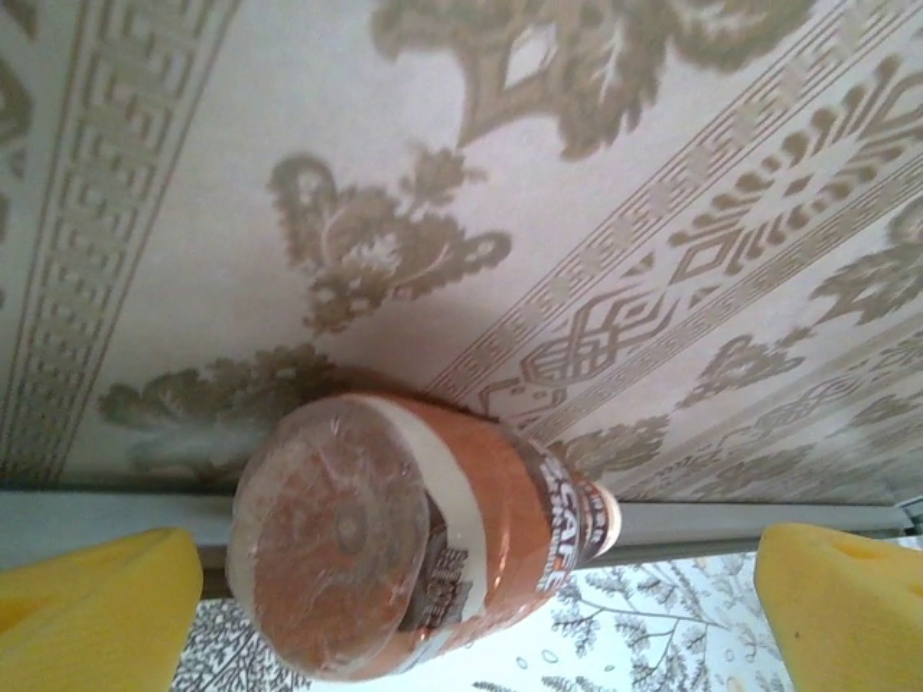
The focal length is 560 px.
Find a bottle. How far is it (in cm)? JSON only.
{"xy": [401, 529], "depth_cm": 10.4}
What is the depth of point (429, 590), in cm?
10.4
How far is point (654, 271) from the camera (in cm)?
13.2
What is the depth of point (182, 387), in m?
0.13
